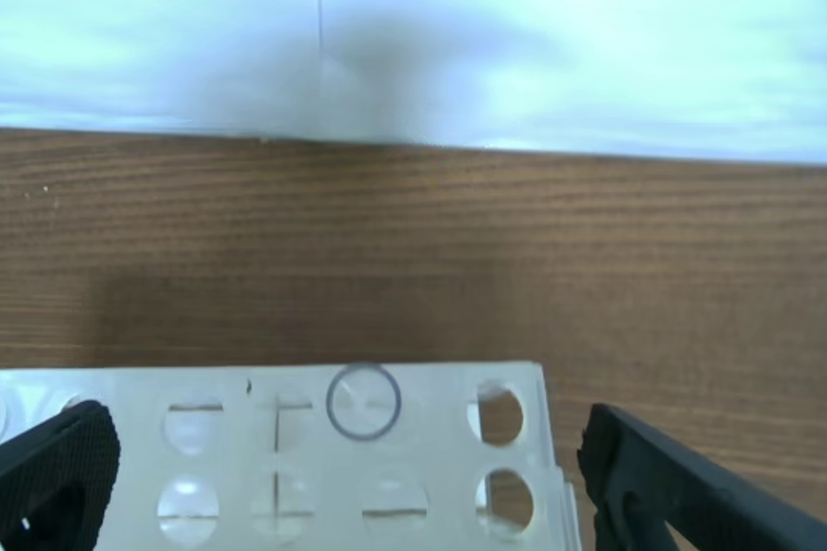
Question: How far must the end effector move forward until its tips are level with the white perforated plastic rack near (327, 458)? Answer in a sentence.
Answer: The gripper's remaining advance to be level with the white perforated plastic rack near (327, 458) is 26mm.

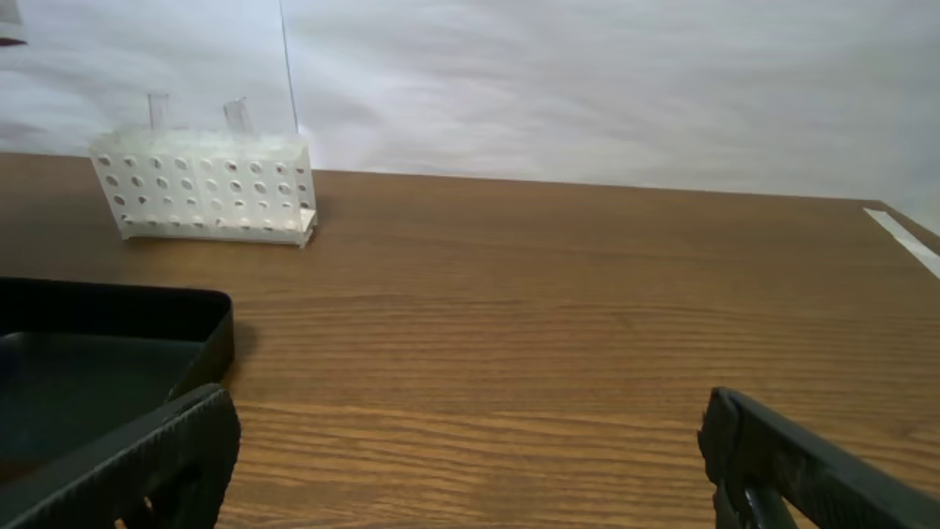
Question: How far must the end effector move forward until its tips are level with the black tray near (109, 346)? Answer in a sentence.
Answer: The gripper's remaining advance to be level with the black tray near (109, 346) is 193mm.

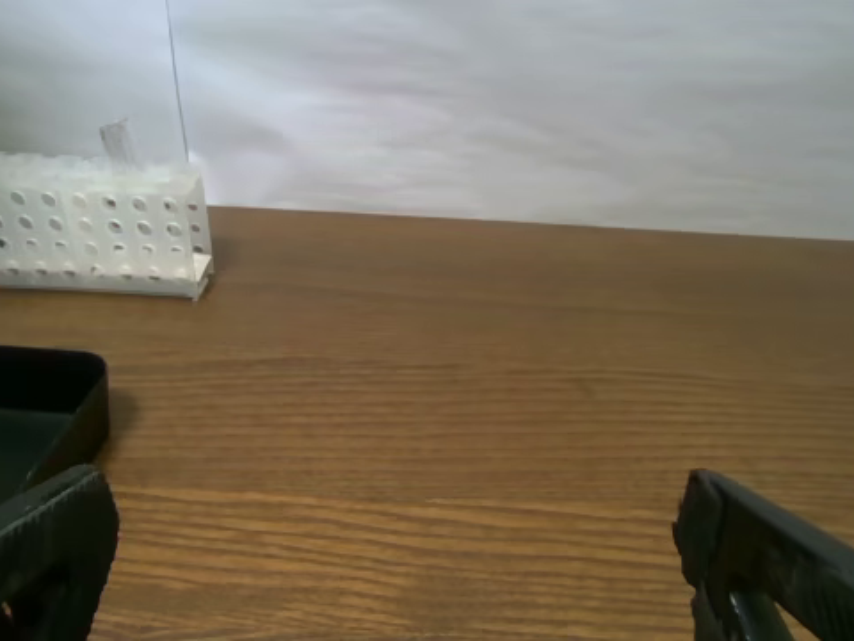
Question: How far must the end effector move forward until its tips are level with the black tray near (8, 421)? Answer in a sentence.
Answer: The gripper's remaining advance to be level with the black tray near (8, 421) is 194mm.

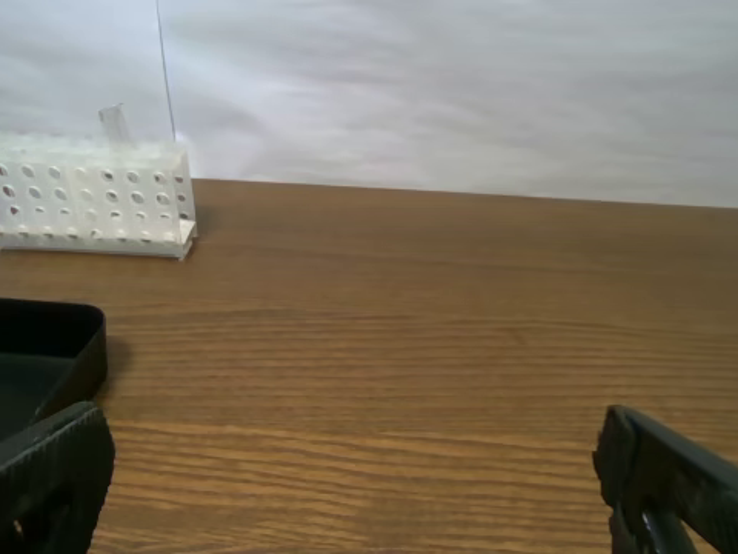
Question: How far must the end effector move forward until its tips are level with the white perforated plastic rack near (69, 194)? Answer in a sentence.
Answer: The gripper's remaining advance to be level with the white perforated plastic rack near (69, 194) is 342mm.

